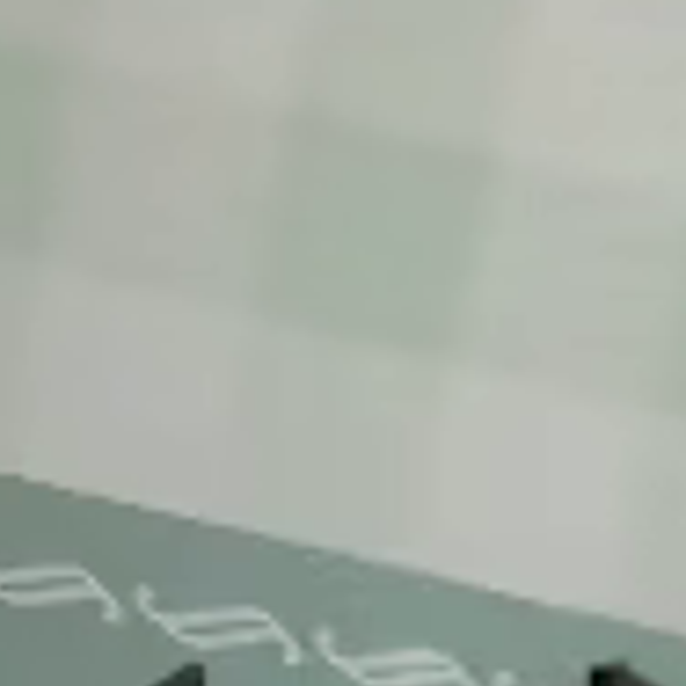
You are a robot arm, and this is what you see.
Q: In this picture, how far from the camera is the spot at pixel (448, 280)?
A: 0.333 m
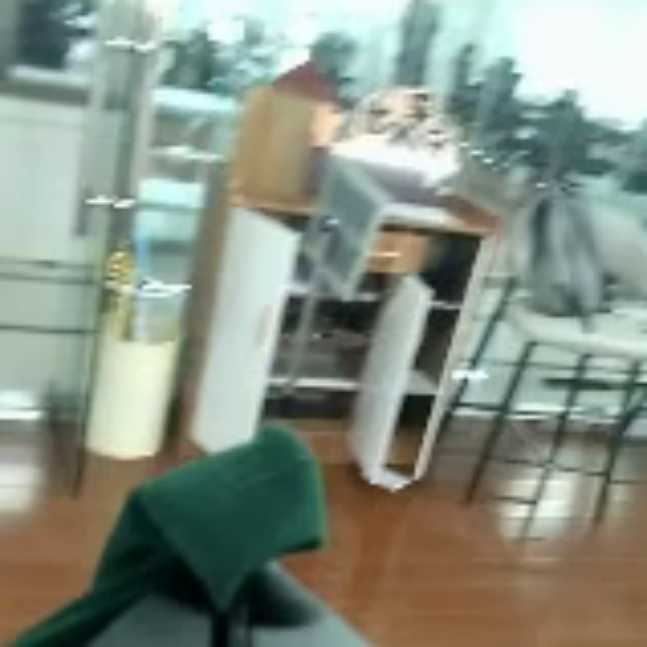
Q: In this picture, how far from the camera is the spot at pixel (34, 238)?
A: 2.962 m
